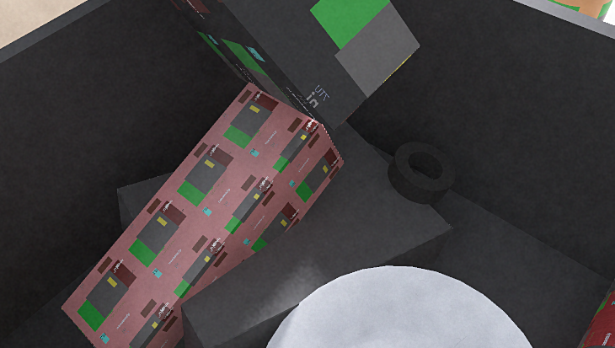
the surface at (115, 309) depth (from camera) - 35.6cm
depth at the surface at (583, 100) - 36.0cm
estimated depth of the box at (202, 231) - 36.1cm
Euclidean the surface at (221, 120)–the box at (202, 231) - 8.8cm
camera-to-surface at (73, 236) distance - 45.4cm
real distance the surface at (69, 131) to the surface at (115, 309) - 13.8cm
